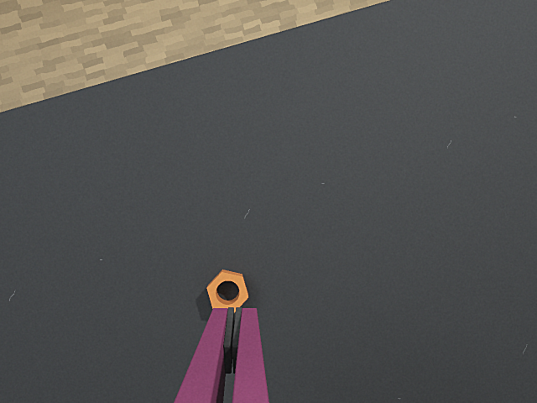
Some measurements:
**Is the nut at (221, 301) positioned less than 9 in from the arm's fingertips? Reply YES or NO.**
YES

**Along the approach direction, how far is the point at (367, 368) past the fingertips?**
7.0 cm

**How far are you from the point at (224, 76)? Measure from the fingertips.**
19.0 cm

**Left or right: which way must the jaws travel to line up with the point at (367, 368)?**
right

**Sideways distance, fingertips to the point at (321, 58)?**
5.8 cm to the right

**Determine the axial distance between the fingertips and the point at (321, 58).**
18.9 cm

